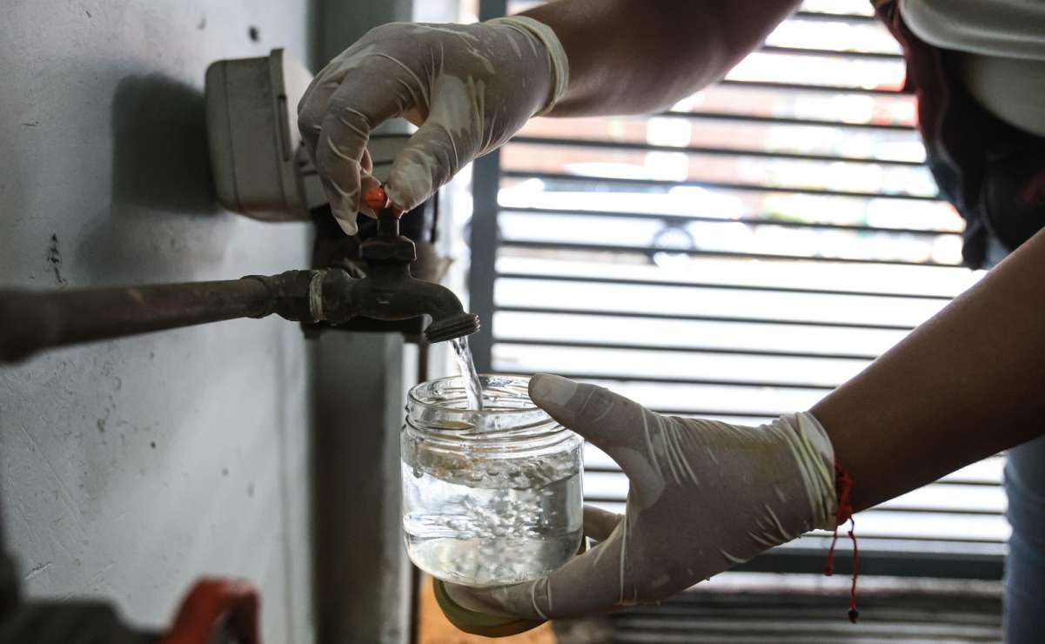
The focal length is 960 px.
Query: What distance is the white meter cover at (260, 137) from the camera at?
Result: about 0.529 meters
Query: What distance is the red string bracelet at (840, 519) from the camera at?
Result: about 0.437 meters
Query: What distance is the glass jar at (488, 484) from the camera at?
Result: about 0.466 meters
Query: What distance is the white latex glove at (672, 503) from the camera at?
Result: about 0.438 meters
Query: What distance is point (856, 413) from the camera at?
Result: about 0.432 meters
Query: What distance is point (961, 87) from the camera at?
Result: about 0.600 meters
